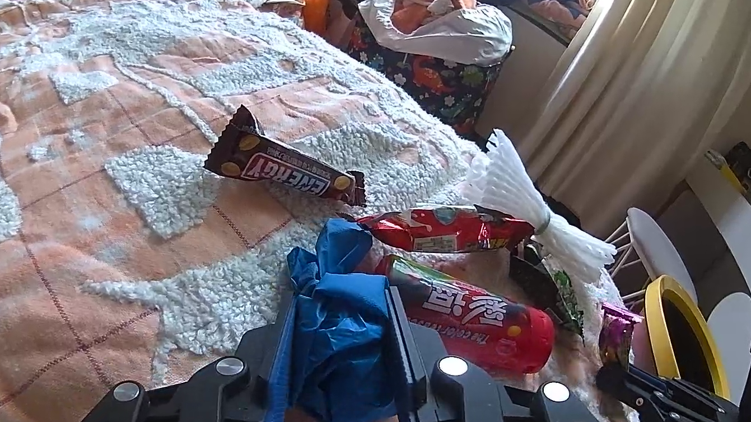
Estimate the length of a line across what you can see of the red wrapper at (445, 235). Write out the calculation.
Real size ≈ 2.3 cm
Opposite edges: (445, 206), (445, 253)
Apparent size = 253 − 206 = 47 px
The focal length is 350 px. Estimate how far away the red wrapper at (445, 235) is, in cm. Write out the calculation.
Distance = focal length × real size / apparent size = 350 × 2.3 / 47 = 17.1 cm
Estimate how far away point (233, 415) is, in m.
0.065
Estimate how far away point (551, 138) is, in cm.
103.9
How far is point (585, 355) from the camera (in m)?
0.166
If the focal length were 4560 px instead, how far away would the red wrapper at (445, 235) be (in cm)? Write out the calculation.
Distance = focal length × real size / apparent size = 4560 × 2.3 / 47 = 223.1 cm
